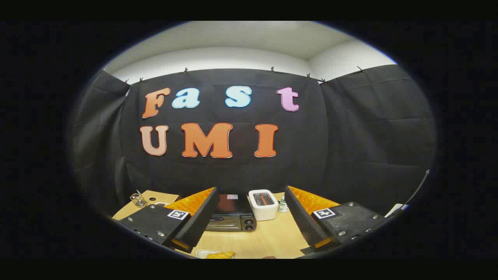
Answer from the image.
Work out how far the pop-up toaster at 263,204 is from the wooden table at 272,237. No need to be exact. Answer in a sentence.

Between the pop-up toaster at 263,204 and the wooden table at 272,237, the distance is 22 cm.

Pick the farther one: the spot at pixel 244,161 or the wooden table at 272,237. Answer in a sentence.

In this photo, of the spot at pixel 244,161 and the wooden table at 272,237, the more distant one is the spot at pixel 244,161.

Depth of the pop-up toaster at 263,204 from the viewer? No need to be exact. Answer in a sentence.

From where the picture was taken, the pop-up toaster at 263,204 is about 61 cm away.

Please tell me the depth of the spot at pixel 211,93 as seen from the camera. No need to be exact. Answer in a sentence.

The camera is separated from the spot at pixel 211,93 by 99 cm.

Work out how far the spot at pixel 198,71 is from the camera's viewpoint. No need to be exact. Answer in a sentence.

From the lens, the spot at pixel 198,71 is about 98 cm away.

